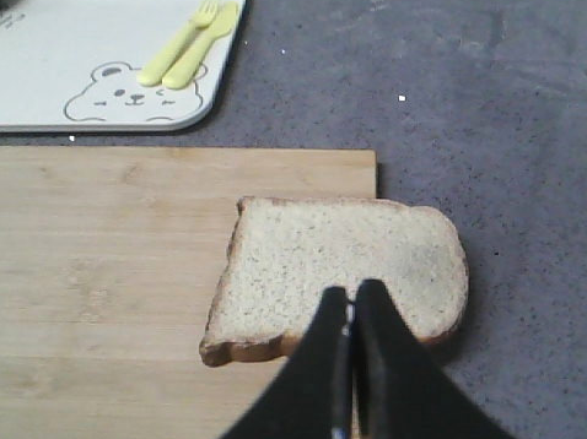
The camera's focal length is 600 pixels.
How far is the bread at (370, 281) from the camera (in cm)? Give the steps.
True span ≈ 13.7 cm
Opposite edges: (219, 281), (467, 281)
Apparent span = 467 − 219 = 248 px
Distance from the camera = focal length × true span / apparent span = 600 × 13.7 / 248 = 33.1 cm
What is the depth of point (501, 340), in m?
0.340
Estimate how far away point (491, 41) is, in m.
0.591
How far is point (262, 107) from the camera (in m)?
0.512
